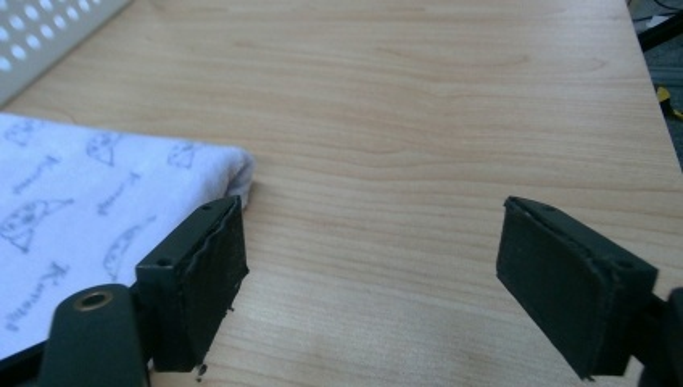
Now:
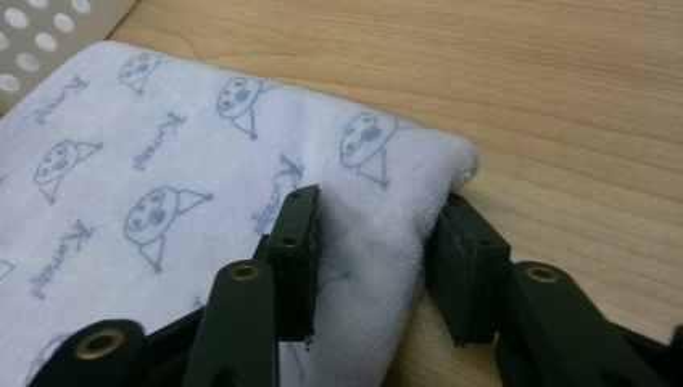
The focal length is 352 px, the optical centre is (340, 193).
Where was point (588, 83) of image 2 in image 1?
[325, 125]
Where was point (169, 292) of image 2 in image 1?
[38, 263]
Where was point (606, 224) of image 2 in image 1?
[325, 195]
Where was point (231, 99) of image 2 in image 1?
[97, 145]
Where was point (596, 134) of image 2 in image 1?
[326, 151]
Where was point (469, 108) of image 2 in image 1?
[261, 144]
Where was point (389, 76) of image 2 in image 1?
[215, 129]
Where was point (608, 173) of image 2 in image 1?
[329, 169]
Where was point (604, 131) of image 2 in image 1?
[330, 149]
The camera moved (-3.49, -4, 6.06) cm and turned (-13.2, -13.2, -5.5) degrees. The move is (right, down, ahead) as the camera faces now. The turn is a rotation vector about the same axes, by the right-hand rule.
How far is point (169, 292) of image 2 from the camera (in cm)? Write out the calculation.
Same point in image 1: (38, 263)
Lens distortion: small
With the camera's turn undone = (38, 263) rotated by (13.2, 13.2, 5.5) degrees = (158, 155)
Parallax in y = 155 - 292 = -137 px
Pixels from centre = 155 - 193 = -38 px
Depth = (focal length · move down - pixels from centre · move ahead) / parallax = (352 · (-4) - (-38) · 6.06) / (-137) = (-1408 - (-230.28)) / (-137) = -1177.72 / (-137) = 8.6 cm
